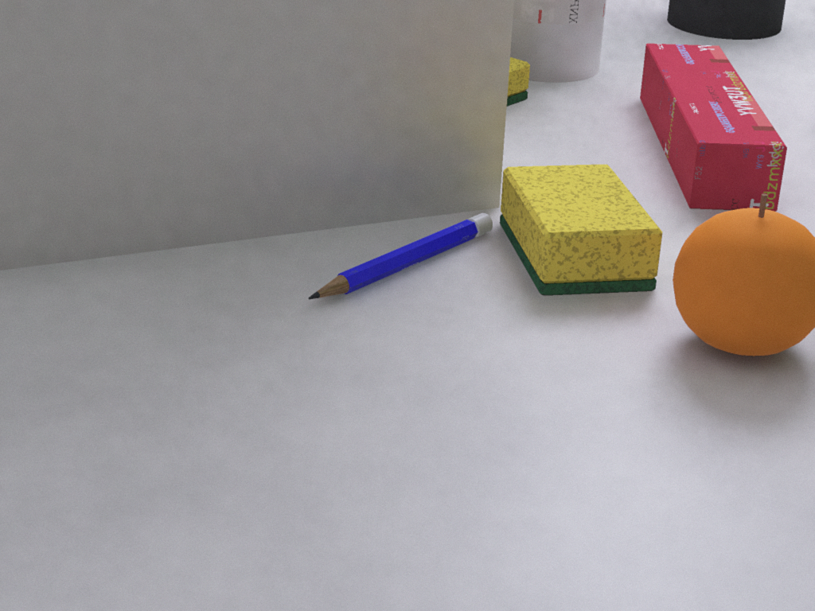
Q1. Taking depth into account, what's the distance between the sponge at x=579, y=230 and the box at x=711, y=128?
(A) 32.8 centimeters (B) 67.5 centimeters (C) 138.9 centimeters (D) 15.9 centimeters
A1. (D)

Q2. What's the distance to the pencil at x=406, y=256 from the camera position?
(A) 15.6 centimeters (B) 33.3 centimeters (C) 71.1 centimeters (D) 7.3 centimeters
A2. (C)

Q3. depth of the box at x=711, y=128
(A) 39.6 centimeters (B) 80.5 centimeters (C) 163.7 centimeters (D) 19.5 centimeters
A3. (B)

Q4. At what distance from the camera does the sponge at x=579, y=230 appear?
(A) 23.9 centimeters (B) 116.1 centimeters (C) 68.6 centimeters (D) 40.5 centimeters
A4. (C)

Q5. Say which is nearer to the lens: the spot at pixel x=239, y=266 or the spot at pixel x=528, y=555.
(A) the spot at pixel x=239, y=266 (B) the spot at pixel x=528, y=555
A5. (B)

